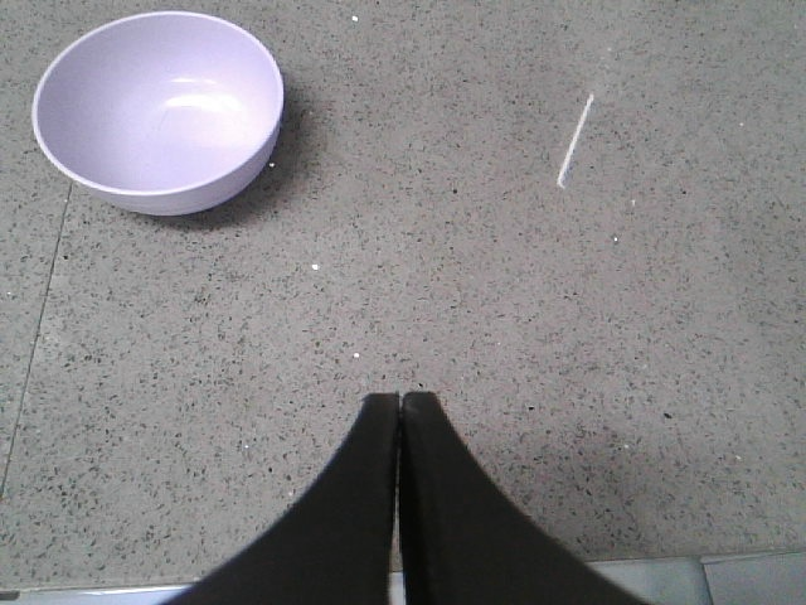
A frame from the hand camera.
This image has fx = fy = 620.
Tell me whether the bowl is above or below the gripper axis in the wrist view, and how far. Give it in cm.
up: 3.0
Please say if the bowl is on the left or right of the tool.
left
How far must the jaws travel forward to reach the level of the bowl? Give it in cm.
30.7
